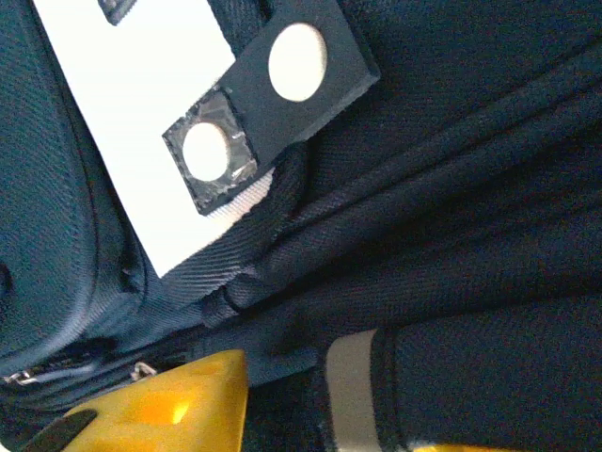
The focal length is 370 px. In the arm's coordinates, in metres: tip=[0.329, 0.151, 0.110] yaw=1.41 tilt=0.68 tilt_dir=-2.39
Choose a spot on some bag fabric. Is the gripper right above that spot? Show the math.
Bag fabric: at (444, 200)
Going straight down, the gripper lands at: (308, 365)
Gap right in the image ≈ 0.033 m
Gap up in the image ≈ 0.041 m
Image right, in the arm's axes = (cos(yaw), sin(yaw)) = (cos(1.41), sin(1.41)) = (0.160, 0.987)
Image up, in the arm's axes = (-sin(yaw), cos(yaw)) = (-0.987, 0.160)
Move = gap right × image right + gap up × image up = 0.033 × (0.160, 0.987) + 0.041 × (-0.987, 0.160) = (-0.035, 0.039) m
Goal = tip + move = (0.329, 0.151) + (-0.035, 0.039) = (0.294, 0.190) m
Distance to move = √((-0.035)² + 0.039²) = 0.052 m
Lined up (within 0.02 m)? 0.052 ≥ 0.02, so no
